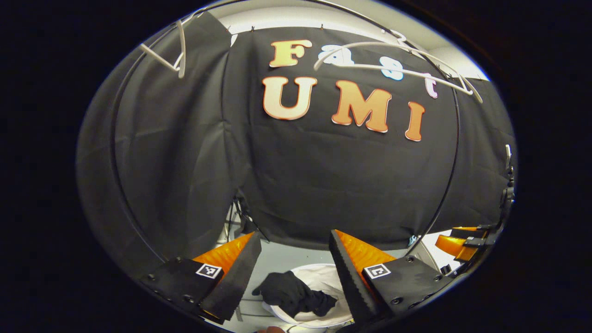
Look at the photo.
Question: Between the surface at column 286, row 144 and the surface at column 287, row 107, how far is it?
Answer: 25 cm

Question: Find the distance between the surface at column 205, row 139 and the camera.
Answer: 69 cm

Question: Is it the surface at column 413, row 145 or the surface at column 289, row 218 that's closer to the camera?
Answer: the surface at column 413, row 145

Question: Tell me how far into the scene the surface at column 280, row 74 sits, measured from the camera.
Answer: 71 cm

